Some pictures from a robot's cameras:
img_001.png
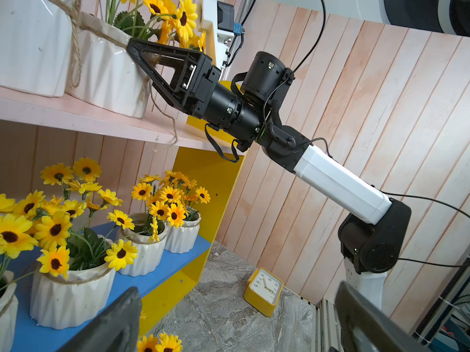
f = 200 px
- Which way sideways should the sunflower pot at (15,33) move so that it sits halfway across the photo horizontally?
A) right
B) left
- A) right
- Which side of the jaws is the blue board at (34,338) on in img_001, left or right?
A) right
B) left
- B) left
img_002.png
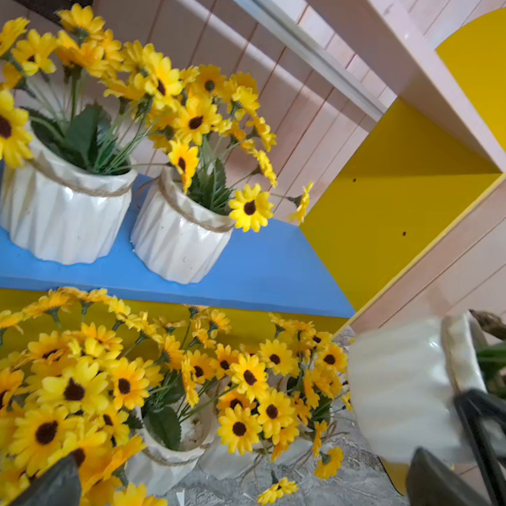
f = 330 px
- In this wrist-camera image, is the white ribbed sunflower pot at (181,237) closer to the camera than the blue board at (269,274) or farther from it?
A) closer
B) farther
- A) closer
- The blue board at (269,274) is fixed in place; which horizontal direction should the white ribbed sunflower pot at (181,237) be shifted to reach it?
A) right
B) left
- A) right
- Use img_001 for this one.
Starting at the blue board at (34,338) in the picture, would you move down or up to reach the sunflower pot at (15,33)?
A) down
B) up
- B) up
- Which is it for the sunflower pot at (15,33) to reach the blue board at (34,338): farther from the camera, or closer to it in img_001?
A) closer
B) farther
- B) farther
